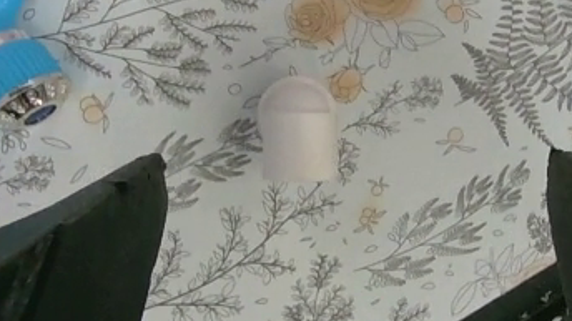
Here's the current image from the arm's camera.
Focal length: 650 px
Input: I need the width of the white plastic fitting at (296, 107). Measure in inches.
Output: roughly 1.4 in
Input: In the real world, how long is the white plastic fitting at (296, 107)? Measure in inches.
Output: It's 1.9 in long.
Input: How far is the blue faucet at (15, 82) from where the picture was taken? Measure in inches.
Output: 10.9 in.
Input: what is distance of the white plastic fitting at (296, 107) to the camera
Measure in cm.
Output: 28.9 cm from the camera.
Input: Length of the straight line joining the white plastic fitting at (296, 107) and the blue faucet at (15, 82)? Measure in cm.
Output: Best guess: 12.0 cm.
